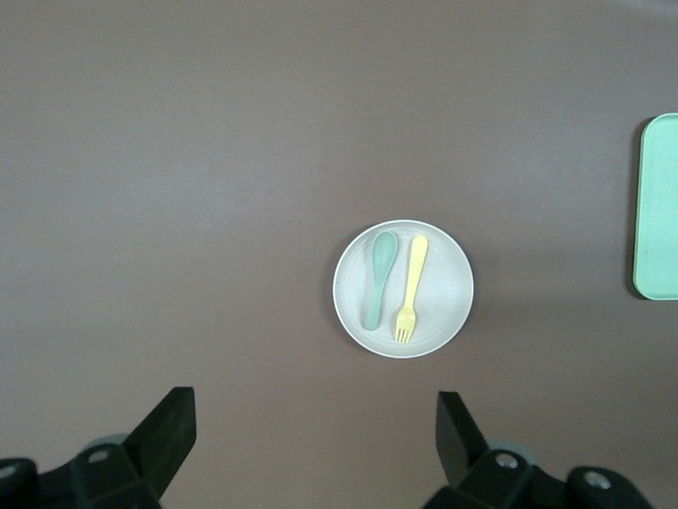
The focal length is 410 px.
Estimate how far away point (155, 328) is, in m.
0.611
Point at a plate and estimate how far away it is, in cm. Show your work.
Location: (443, 299)
Opposite edges: (333, 288), (473, 288)
Apparent size = 473 − 333 = 140 px
True size ≈ 20.2 cm
Distance from the camera = focal length × true size ÷ apparent size = 410 × 20.2 ÷ 140 = 59.2 cm
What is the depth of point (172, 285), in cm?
60.5
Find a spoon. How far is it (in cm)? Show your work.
Location: (385, 246)
Opposite edges: (370, 330), (387, 231)
Apparent size = √((387 − 370)² + (330 − 231)²) = 100 px
True size ≈ 14.7 cm
Distance from the camera = focal length × true size ÷ apparent size = 410 × 14.7 ÷ 100 = 60.3 cm
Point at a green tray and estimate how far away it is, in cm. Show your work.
Location: (655, 264)
Opposite edges: (655, 119), (655, 299)
Apparent size = 299 − 119 = 180 px
True size ≈ 26.1 cm
Distance from the camera = focal length × true size ÷ apparent size = 410 × 26.1 ÷ 180 = 59.5 cm
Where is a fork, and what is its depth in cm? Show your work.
Location: (406, 318)
Opposite edges: (401, 342), (422, 235)
Apparent size = √((422 − 401)² + (342 − 235)²) = 109 px
True size ≈ 16.0 cm
Distance from the camera = focal length × true size ÷ apparent size = 410 × 16.0 ÷ 109 = 60.2 cm
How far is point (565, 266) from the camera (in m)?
0.603
